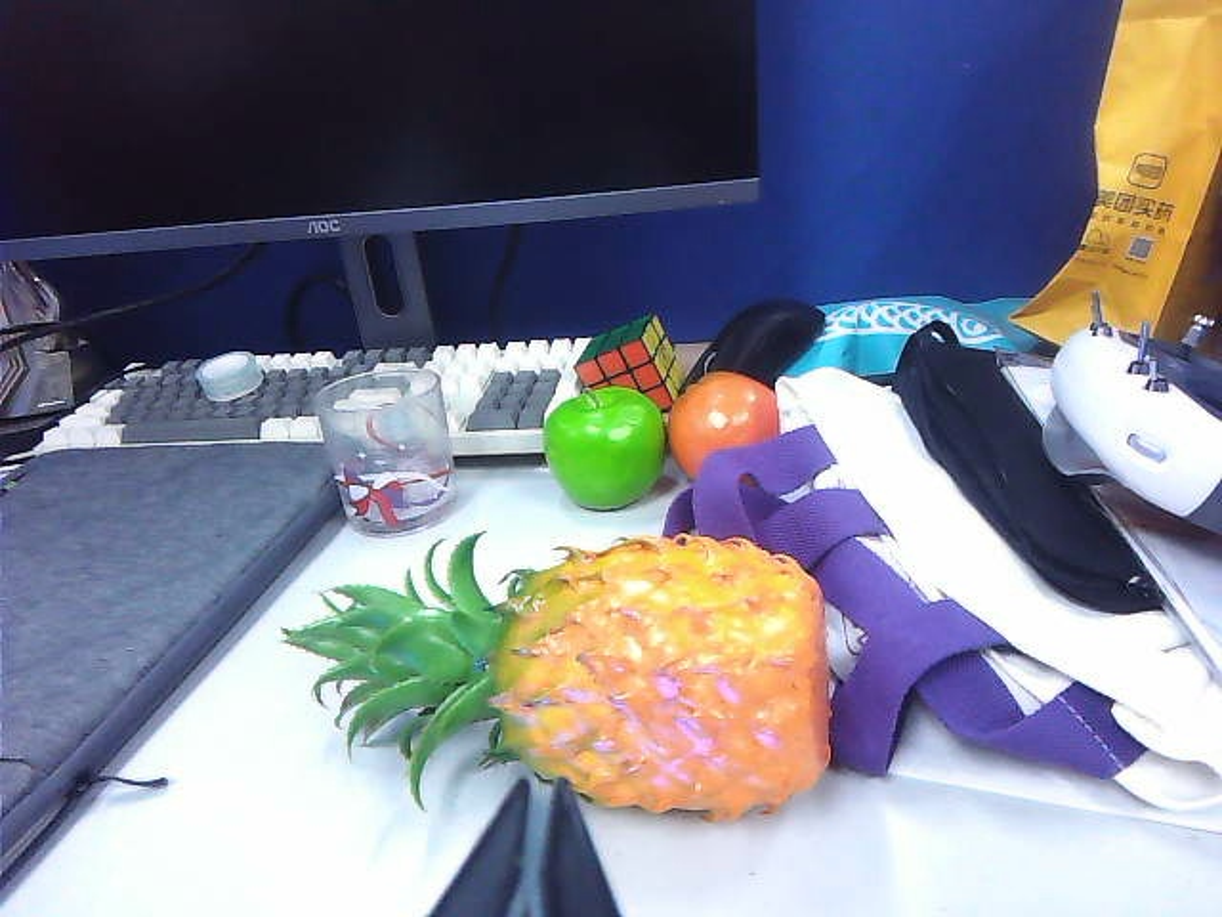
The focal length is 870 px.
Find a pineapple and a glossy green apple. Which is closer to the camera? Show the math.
Pineapple: at (669, 669), depth ≈ 29.5 cm
Glossy green apple: at (604, 446), depth ≈ 53.8 cm
Comparison: 29.5 < 53.8
Answer: pineapple
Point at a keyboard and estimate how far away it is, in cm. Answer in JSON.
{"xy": [287, 405], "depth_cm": 68.5}
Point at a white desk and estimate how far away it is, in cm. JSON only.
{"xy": [251, 820], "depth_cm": 35.2}
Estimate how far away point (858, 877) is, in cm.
30.0
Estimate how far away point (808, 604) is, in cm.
31.2
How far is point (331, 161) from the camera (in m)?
0.603
